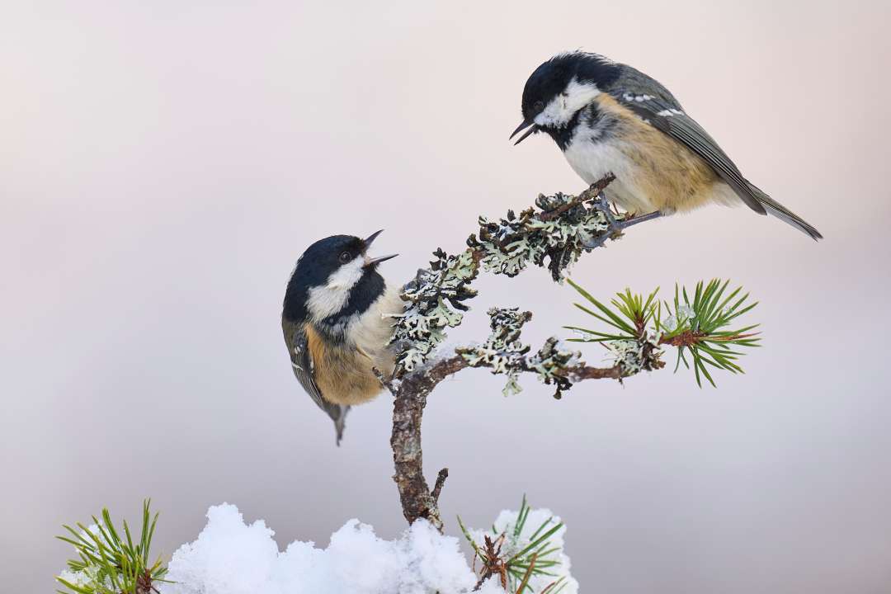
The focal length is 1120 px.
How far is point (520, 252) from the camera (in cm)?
26.0
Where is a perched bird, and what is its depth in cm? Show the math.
Location: (636, 140)
Opposite edges: (530, 78), (815, 238)
Size in pixels = sqrt((815 - 530)^2 + (238 - 78)^2) = 327 px
Real size ≈ 9.7 cm
Distance = focal length * real size / size in pixels = 1120 * 9.7 / 327 = 33.2 cm
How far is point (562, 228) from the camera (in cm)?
26.3
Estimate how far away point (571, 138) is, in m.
0.326
